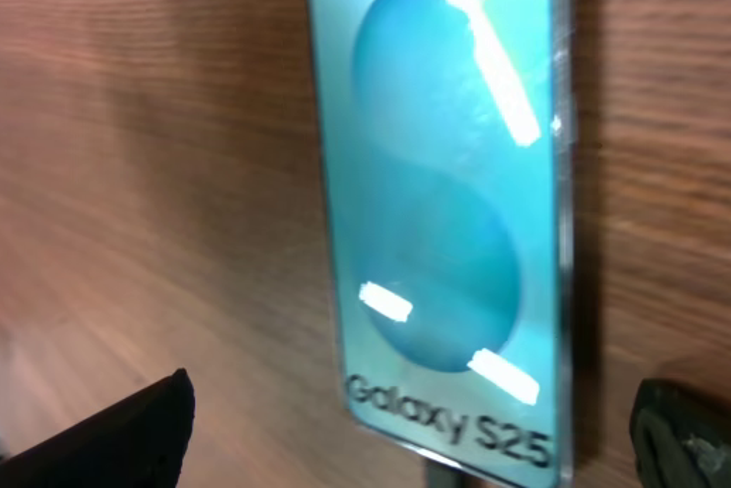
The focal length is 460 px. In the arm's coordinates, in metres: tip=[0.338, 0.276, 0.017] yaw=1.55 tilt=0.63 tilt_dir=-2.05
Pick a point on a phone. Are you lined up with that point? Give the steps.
Phone: pixel (447, 126)
Where the gripper would land if it went straight down: (458, 364)
Offset right in the picture ≈ -0.003 m
Offset up in the picture ≈ 0.056 m
Picture right, in the arm's axes = (cos(yaw), sin(yaw)) = (cos(1.55), sin(1.55)) = (0.021, 1.000)
Picture up, in the arm's axes = (-sin(yaw), cos(yaw)) = (-1.000, 0.021)
Move = offset right × picture right + offset up × picture up = -0.003 × (0.021, 1.000) + 0.056 × (-1.000, 0.021) = (-0.056, -0.002) m
New position = tip + move = (0.338, 0.276) + (-0.056, -0.002) = (0.282, 0.274) m
Length of the move = √((-0.056)² + (-0.002)²) = 0.056 m
Lined up (within 0.02 m)? 0.056 ≥ 0.02, so no
